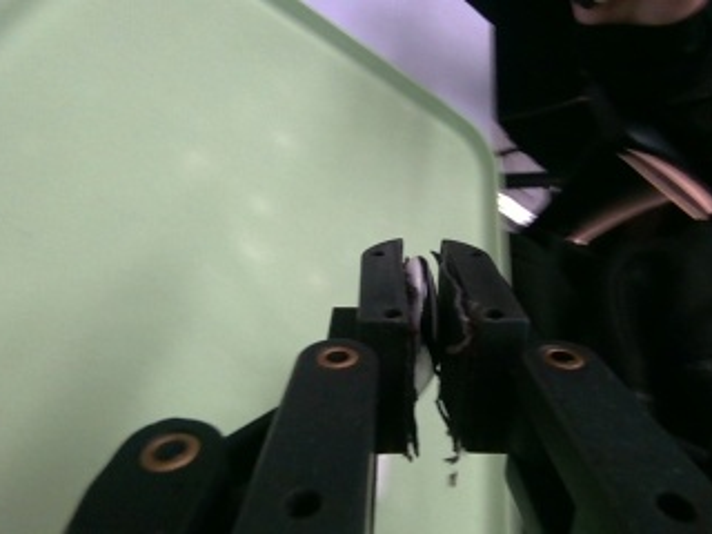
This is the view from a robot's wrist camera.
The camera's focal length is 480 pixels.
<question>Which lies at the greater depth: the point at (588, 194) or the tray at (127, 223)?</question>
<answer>the point at (588, 194)</answer>
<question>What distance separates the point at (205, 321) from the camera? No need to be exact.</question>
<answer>approximately 18 cm</answer>
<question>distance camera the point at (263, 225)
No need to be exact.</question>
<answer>approximately 22 cm</answer>
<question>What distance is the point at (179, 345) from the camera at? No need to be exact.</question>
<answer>approximately 18 cm</answer>
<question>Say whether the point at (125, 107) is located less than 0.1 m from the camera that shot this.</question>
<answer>no</answer>
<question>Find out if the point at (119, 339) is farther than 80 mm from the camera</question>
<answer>yes</answer>
